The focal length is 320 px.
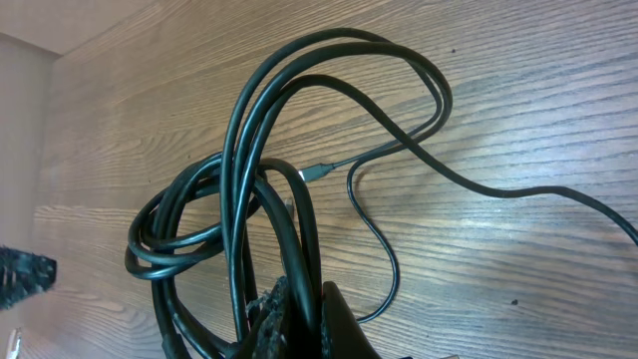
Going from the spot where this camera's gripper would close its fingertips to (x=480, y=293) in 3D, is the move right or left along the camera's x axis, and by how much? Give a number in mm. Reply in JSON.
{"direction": "right", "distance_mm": 132}

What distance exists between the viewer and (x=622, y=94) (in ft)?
0.729

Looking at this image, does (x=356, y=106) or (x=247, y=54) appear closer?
(x=356, y=106)

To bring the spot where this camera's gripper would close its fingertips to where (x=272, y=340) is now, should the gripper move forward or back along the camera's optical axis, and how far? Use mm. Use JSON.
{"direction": "back", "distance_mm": 35}

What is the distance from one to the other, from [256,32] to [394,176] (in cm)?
27.4

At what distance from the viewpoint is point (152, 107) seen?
0.551 meters

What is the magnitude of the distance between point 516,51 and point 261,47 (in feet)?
0.957

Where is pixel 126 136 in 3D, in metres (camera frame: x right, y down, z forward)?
(-0.350, -0.077, 0.591)

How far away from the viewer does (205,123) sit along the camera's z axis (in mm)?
466

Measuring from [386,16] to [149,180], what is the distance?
0.439 m

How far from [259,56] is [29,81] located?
2.481 ft

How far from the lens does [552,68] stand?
245 millimetres

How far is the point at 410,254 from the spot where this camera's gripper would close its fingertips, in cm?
21.5

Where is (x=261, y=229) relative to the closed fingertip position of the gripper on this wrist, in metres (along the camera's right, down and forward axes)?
(-0.065, 0.027, 0.294)

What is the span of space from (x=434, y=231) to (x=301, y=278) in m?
0.227

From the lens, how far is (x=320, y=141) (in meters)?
0.355

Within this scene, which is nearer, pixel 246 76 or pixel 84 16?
pixel 246 76

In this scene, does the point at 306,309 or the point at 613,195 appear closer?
the point at 306,309

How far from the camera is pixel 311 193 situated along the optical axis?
1.163 ft

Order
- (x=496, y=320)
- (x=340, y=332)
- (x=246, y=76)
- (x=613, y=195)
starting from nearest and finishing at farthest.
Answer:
(x=340, y=332)
(x=613, y=195)
(x=496, y=320)
(x=246, y=76)

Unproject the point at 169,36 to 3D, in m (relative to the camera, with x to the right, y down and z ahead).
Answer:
(-0.248, -0.240, 0.545)

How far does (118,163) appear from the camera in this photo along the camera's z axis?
0.597m

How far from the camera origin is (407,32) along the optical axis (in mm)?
313

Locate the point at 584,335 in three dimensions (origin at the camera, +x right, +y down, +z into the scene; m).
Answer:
(0.184, 0.108, 0.220)

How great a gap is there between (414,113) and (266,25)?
0.240m

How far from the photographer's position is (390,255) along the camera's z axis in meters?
0.299

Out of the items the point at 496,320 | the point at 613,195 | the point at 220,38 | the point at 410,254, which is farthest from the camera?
the point at 220,38
